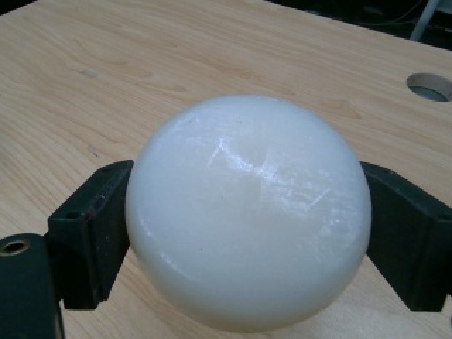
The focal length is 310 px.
- I'm wondering whether the white ball at [247, 194] is less wide than 2 in.
A. Yes
B. No
- B.
- Estimate depth: the white ball at [247, 194].
A. 28.1 in
B. 13.2 in
C. 6.2 in
D. 2.9 in
- D.
